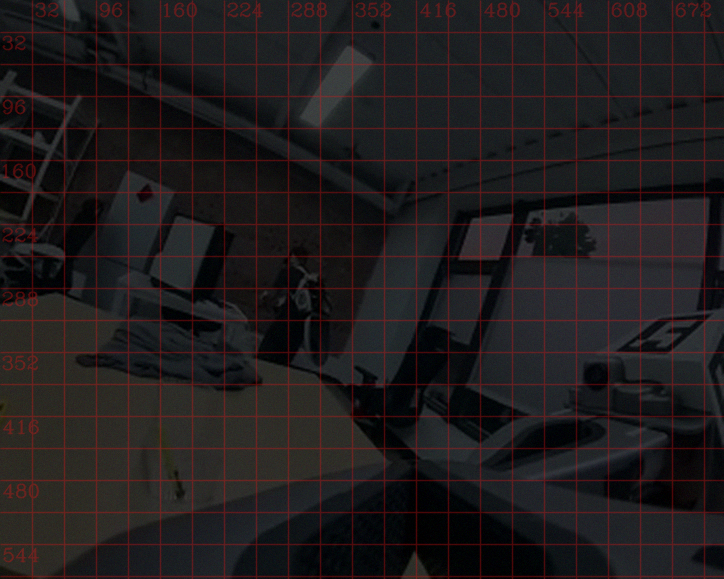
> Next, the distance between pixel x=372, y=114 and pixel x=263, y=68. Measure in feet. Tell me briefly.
Straight line: 3.9 ft.
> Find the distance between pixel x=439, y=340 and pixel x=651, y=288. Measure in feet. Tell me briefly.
Just about 5.3 ft.
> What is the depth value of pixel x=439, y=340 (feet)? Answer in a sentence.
It's roughly 8.0 ft from the lens.
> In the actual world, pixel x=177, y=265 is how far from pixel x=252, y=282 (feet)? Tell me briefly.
7.5 ft or so.
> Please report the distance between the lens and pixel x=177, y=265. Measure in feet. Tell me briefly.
Maybe 5.7 ft.
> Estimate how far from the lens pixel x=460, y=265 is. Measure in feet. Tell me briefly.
Roughly 11.2 ft.
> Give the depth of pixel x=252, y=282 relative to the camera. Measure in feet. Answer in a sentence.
That's 13.2 ft.
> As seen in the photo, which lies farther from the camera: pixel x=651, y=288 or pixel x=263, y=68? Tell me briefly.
Pixel x=263, y=68, by depth.
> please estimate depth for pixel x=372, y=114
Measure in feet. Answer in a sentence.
I'd estimate 10.0 ft.
